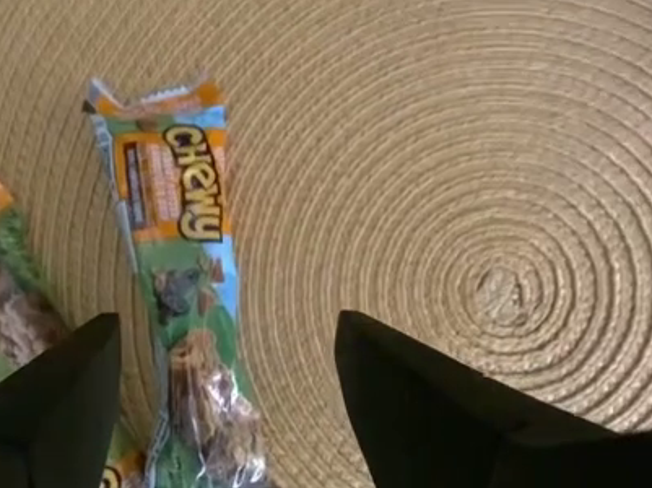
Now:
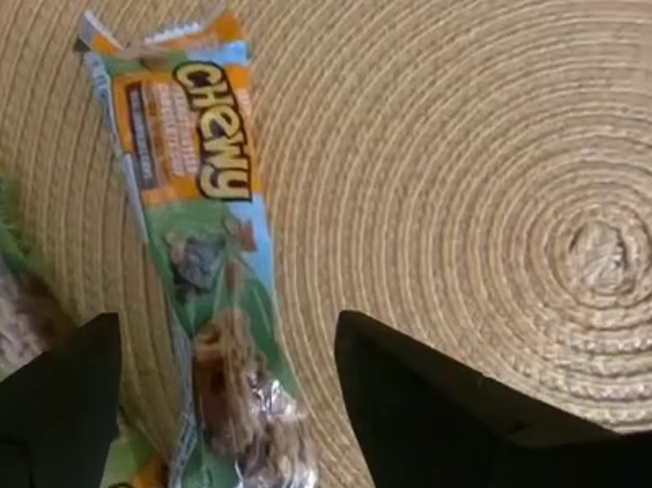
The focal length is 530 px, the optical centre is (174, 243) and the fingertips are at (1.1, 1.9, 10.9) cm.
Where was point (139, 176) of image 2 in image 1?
[131, 218]
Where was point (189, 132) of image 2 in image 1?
[173, 184]
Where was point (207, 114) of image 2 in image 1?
[188, 170]
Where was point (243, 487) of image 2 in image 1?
[205, 471]
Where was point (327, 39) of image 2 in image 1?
[292, 107]
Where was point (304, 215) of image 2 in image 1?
[266, 252]
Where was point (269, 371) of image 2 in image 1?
[230, 380]
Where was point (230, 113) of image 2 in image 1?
[207, 169]
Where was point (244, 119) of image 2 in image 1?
[219, 174]
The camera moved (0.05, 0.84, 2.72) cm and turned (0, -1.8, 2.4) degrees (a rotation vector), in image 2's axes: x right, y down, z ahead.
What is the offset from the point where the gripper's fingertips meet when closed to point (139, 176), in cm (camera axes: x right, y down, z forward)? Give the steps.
Same point in image 1: (131, 218)
Lens distortion: small
With the camera's turn undone = (131, 218) rotated by (0, 1.8, -2.4) degrees = (147, 220)
Parallax in y = 220 − 176 = 44 px
Pixels from centre = 220 − 243 = -23 px
Depth = (focal length × move down − pixels from centre × move ahead) / parallax = (530 × 0.84 − (-23) × 2.72) / 44 = (445.2 − (-62.56)) / 44 = 507.76 / 44 = 11.5 cm
Right of the camera = (x − centre x) × depth / focal length = (139 − 174) × 11.5 / 530 = -0.8 cm
Down from the camera = (y − centre y) × depth / focal length = (176 − 243) × 11.5 / 530 = -1.5 cm
From the fingertips = (right, down, depth) − fingertips = (-0.8, -1.5, 11.5) − (1.1, 1.9, 10.9) = (-1.9, -3.4, 0.6) cm
Would the fingertips close on that exact spot? no
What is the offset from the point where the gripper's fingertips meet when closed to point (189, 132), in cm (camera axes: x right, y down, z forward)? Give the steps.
Same point in image 1: (173, 184)
Lens distortion: small
With the camera's turn undone = (173, 184) rotated by (0, 1.8, -2.4) degrees = (187, 184)
Parallax in y = 184 − 132 = 52 px
Pixels from centre = 184 − 243 = -59 px
Depth = (focal length × move down − pixels from centre × move ahead) / parallax = (530 × 0.84 − (-59) × 2.72) / 52 = (445.2 − (-160.48)) / 52 = 605.68 / 52 = 11.6 cm
Right of the camera = (x − centre x) × depth / focal length = (189 − 174) × 11.6 / 530 = 0.3 cm
Down from the camera = (y − centre y) × depth / focal length = (132 − 243) × 11.6 / 530 = -2.4 cm
From the fingertips = (right, down, depth) − fingertips = (0.3, -2.4, 11.6) − (1.1, 1.9, 10.9) = (-0.8, -4.3, 0.7) cm
Would the fingertips close on that exact spot? no
